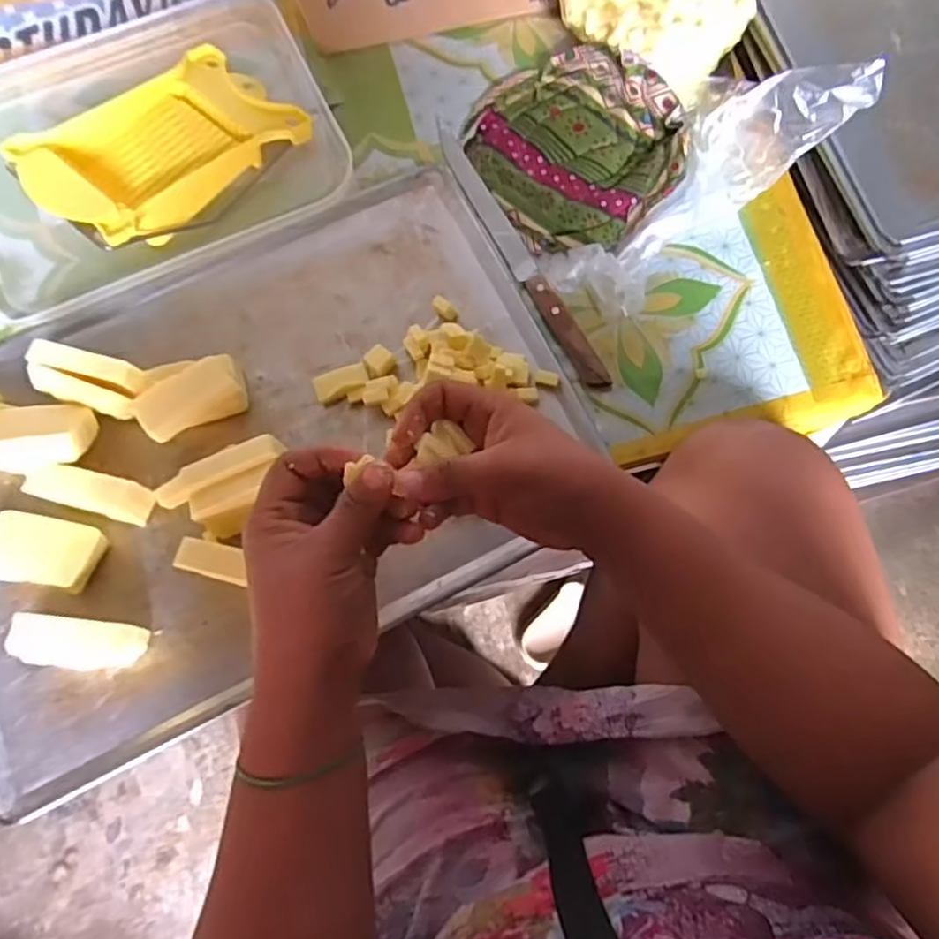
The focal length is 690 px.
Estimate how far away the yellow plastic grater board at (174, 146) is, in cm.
54.6
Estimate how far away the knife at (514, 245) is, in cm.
55.7
